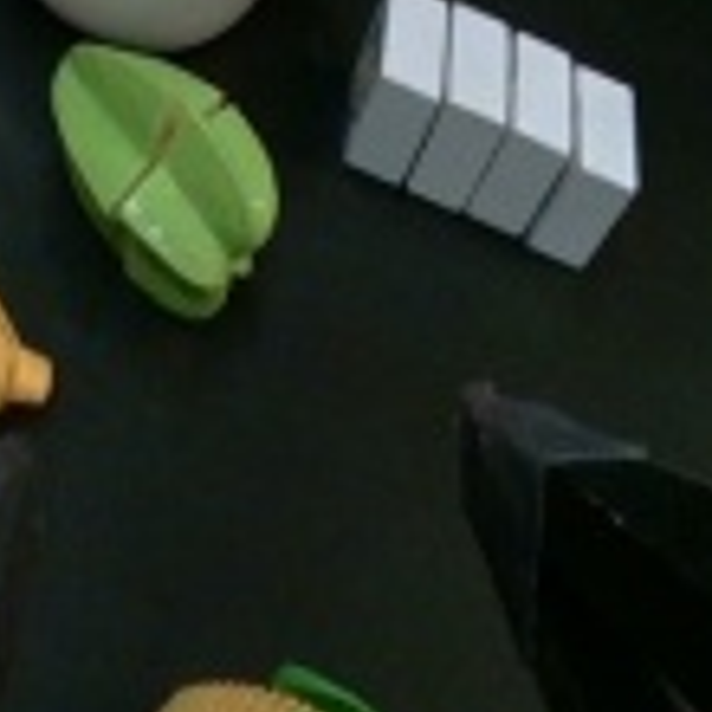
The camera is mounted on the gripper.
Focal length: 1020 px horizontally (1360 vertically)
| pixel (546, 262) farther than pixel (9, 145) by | 2.3 inches |
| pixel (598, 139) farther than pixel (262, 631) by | 2.7 inches |
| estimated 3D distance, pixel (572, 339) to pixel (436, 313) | 2.0 inches |
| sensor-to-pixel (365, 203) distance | 13.7 inches |
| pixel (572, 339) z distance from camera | 14.1 inches |
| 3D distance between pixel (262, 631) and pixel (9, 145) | 5.4 inches |
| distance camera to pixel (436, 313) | 13.5 inches |
